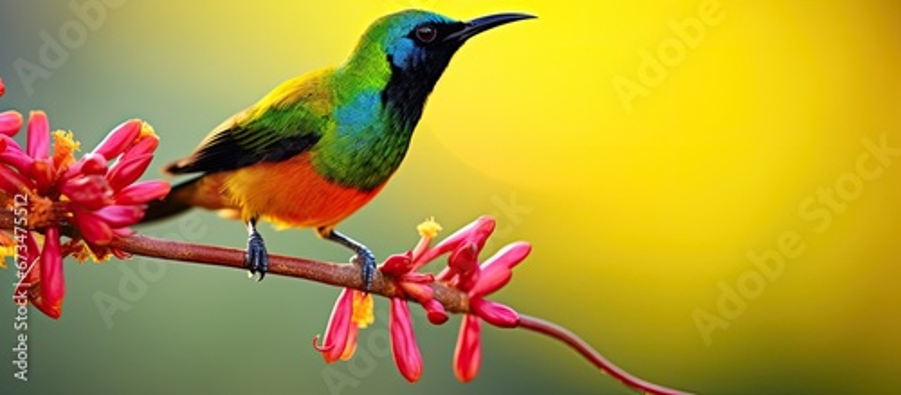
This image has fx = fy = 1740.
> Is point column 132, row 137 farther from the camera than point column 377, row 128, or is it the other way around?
Point column 377, row 128
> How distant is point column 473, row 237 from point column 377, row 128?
0.05 metres
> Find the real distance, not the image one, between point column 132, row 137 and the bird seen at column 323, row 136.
0.09 metres
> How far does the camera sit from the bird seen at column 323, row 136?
0.43 metres
